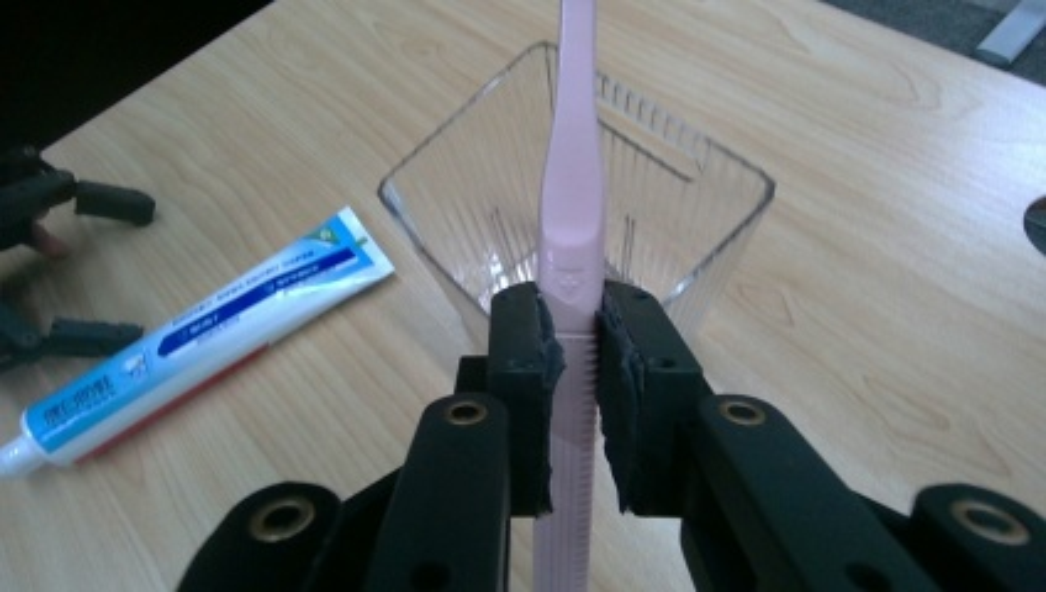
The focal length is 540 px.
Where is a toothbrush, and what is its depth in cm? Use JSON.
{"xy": [571, 534], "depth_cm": 10.7}
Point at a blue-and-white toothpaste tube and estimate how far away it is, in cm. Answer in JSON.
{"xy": [331, 265], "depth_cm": 30.0}
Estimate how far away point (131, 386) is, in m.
0.26
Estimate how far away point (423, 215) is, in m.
0.22
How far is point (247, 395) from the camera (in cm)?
28.6
